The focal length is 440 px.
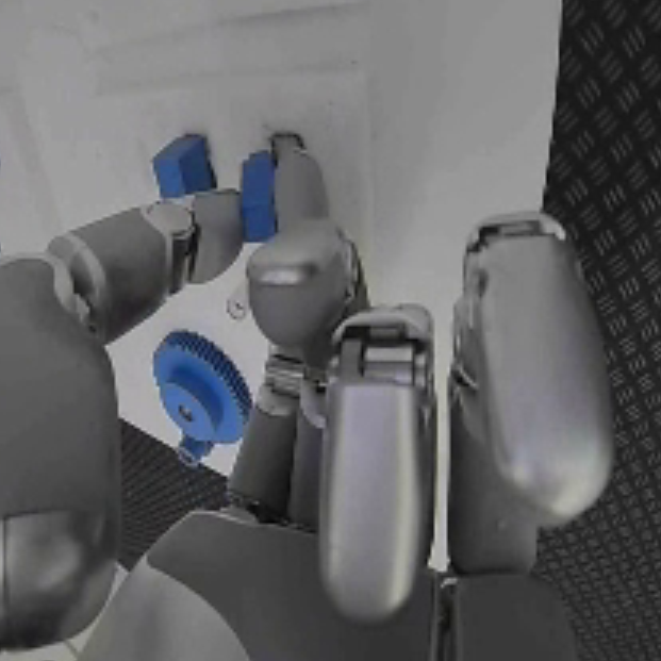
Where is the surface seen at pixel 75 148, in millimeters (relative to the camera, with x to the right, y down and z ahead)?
(-117, -68, 169)

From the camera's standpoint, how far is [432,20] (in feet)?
0.335

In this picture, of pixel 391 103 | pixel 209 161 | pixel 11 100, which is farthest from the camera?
pixel 11 100

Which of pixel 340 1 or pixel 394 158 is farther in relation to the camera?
pixel 394 158

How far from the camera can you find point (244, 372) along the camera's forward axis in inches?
8.24

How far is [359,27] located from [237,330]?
0.121 metres

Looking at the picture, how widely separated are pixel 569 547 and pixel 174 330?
8.72 inches

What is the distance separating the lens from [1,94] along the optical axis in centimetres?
16.4

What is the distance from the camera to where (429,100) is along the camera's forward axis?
11.4 cm

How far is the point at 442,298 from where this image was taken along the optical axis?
14.6 cm

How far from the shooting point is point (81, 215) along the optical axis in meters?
0.192

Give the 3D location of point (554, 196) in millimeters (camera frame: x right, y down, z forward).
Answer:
(69, -30, 123)

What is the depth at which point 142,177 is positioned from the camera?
15.8 cm

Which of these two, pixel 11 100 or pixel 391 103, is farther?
pixel 11 100

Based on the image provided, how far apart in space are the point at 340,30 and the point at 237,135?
4.4 cm

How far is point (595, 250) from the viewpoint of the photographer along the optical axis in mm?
126

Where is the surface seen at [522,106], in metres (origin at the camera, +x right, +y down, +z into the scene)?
(0.054, -0.045, 0.107)

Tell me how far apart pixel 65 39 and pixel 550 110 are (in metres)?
0.179

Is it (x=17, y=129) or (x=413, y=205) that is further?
(x=17, y=129)

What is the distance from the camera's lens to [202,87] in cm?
12.8

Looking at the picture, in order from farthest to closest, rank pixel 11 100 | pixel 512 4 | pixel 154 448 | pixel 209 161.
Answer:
pixel 154 448 > pixel 11 100 > pixel 209 161 > pixel 512 4

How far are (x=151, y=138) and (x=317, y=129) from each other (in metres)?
0.067

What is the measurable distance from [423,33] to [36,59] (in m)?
0.168
